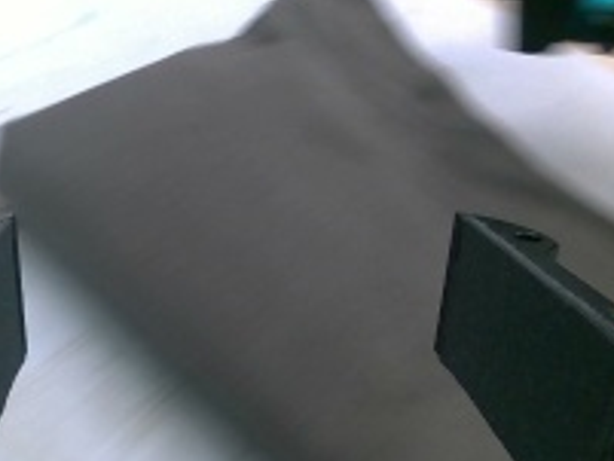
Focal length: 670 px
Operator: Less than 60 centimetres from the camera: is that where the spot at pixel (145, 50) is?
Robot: Yes.
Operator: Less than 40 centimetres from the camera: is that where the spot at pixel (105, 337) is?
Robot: Yes.
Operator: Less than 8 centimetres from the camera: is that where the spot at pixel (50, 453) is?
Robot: No.
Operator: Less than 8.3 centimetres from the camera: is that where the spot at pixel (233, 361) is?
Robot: No.
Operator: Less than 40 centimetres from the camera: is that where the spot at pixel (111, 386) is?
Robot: Yes.
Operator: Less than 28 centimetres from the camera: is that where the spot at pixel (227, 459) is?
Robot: Yes.
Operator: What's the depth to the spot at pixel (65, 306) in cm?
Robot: 16.6 centimetres.
